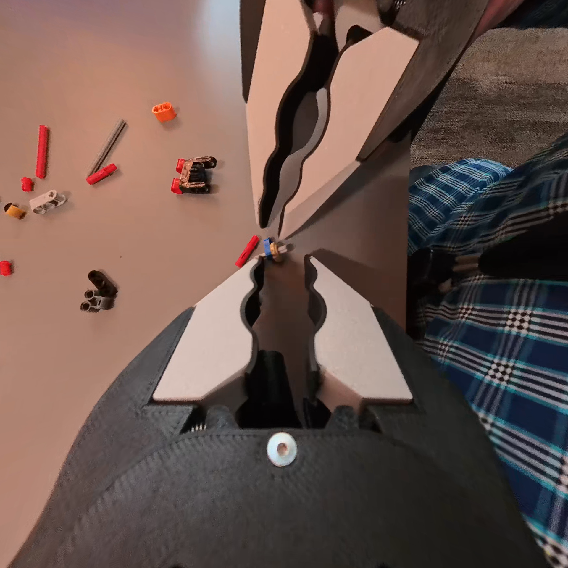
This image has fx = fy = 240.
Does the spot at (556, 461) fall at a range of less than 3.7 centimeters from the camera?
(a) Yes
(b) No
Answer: (b) No
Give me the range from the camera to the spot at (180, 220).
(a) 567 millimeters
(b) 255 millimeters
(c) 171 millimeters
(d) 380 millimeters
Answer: (c) 171 millimeters
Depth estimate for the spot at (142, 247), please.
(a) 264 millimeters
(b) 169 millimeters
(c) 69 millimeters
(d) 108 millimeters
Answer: (b) 169 millimeters
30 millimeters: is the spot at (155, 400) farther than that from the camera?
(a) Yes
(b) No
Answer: (a) Yes
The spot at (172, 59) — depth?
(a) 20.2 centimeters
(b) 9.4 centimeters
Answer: (a) 20.2 centimeters
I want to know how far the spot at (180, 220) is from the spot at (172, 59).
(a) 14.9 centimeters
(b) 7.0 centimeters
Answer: (a) 14.9 centimeters
